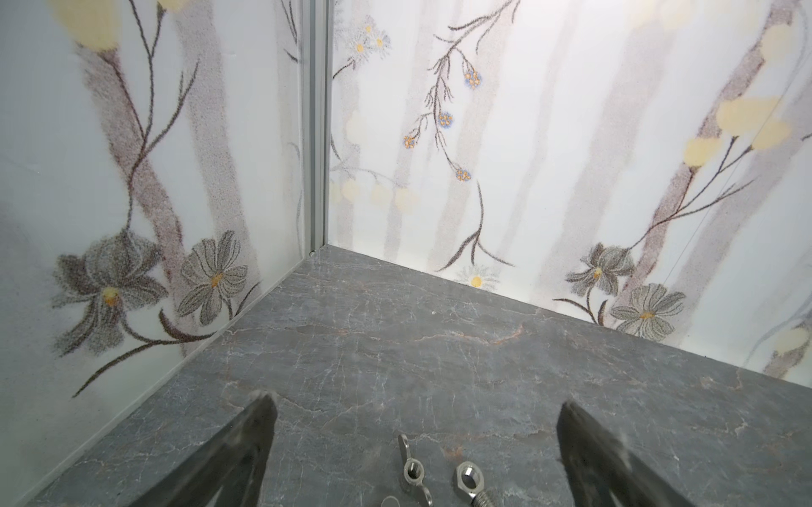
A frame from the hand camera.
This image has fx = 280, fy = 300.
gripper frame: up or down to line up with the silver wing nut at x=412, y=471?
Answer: down
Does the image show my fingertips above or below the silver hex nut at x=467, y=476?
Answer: above
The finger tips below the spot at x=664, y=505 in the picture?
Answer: no
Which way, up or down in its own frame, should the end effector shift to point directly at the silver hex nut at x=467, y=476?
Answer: down
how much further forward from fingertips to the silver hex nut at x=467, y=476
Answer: 8 centimeters
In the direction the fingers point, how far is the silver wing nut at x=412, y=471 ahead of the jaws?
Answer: 7 centimeters
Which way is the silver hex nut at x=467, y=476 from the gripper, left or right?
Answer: right
